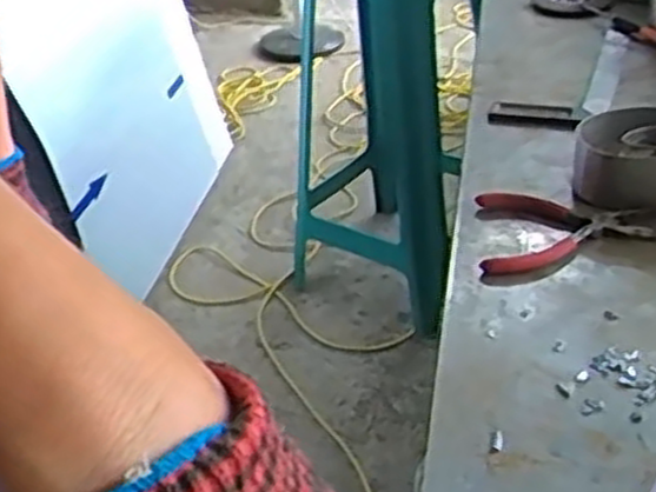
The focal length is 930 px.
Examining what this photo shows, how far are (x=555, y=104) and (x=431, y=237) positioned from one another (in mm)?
981

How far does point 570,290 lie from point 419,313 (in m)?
1.234

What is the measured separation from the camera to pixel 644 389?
60.0 centimetres

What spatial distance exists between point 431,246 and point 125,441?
176.0 cm

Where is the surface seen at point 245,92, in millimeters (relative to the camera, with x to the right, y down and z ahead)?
(-253, -473, 2881)

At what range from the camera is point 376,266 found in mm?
2005

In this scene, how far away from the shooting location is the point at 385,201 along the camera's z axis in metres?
2.229

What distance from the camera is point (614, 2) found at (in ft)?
3.877

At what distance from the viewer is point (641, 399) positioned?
0.592 m

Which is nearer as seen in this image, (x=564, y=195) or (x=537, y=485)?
(x=537, y=485)

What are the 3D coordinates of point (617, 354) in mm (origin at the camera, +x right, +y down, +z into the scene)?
(195, 73, 626)

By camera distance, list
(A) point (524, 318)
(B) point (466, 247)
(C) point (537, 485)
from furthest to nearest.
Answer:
1. (B) point (466, 247)
2. (A) point (524, 318)
3. (C) point (537, 485)

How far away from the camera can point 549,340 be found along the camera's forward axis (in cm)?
64.8

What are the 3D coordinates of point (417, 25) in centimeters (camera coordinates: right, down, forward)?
(15.8, -38.9, 164.6)

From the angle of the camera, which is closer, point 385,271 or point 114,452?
point 114,452

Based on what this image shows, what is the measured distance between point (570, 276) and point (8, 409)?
23.46 inches

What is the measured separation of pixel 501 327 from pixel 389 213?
61.63 inches

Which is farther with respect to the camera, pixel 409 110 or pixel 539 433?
pixel 409 110

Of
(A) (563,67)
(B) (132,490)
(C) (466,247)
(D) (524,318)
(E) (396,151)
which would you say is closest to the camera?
(B) (132,490)

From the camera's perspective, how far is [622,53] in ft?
3.484

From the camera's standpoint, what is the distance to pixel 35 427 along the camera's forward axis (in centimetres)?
16.8

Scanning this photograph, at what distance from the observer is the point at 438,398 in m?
0.606

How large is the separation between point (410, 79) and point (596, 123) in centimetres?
91.7
